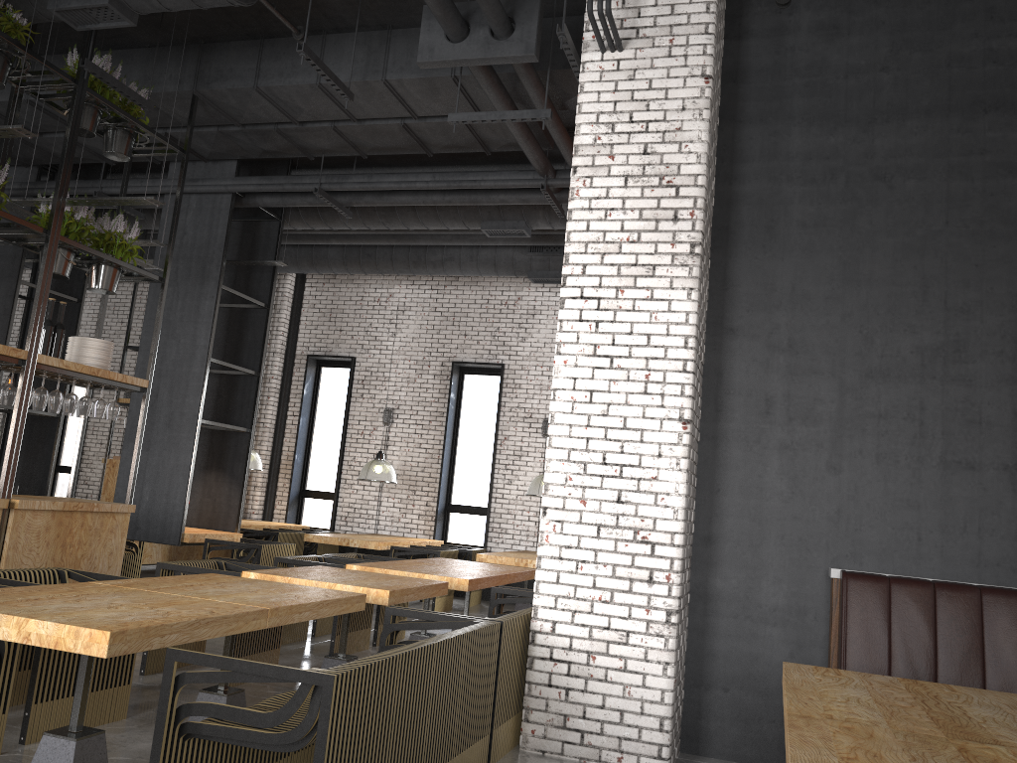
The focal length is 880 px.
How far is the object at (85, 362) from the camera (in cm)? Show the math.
Endpoints: (64, 358), (110, 364)
Actual size ≈ 36.3 cm
Size in the image = √((110 - 64)² + (364 - 358)²) = 46 px
Distance = focal length · actual size / size in the image = 880 · 36.3 / 46 = 694.4 cm
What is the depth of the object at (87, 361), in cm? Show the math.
Endpoints: (64, 359), (110, 363)
Actual size ≈ 36.5 cm
Size in the image = √((110 - 64)² + (363 - 359)²) = 46 px
Distance = focal length · actual size / size in the image = 880 · 36.5 / 46 = 698.3 cm
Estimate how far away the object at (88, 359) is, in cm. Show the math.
Endpoints: (64, 357), (111, 360)
Actual size ≈ 36.8 cm
Size in the image = √((111 - 64)² + (360 - 357)²) = 47 px
Distance = focal length · actual size / size in the image = 880 · 36.8 / 47 = 689.0 cm
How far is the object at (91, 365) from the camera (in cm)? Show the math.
Endpoints: (66, 359), (110, 366)
Actual size ≈ 34.6 cm
Size in the image = √((110 - 66)² + (366 - 359)²) = 45 px
Distance = focal length · actual size / size in the image = 880 · 34.6 / 45 = 676.6 cm
